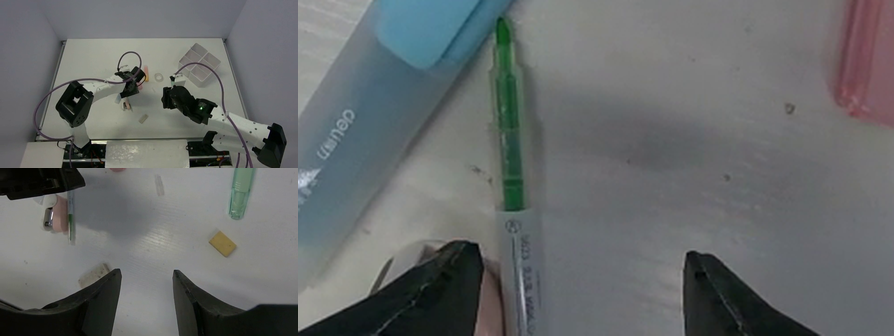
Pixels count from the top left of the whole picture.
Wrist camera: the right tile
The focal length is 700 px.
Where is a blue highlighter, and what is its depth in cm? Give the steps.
Location: (394, 146)
Opposite edges: (343, 49), (434, 110)
Size in pixels = √((434 - 343)² + (110 - 49)²) = 110 px
Actual size ≈ 2.4 cm
Depth = focal length × actual size / size in pixels = 700 × 2.4 / 110 = 15.3 cm
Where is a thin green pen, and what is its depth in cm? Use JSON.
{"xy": [513, 269], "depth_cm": 17.8}
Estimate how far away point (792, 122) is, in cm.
17.0
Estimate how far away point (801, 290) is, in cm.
18.7
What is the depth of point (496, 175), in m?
0.172
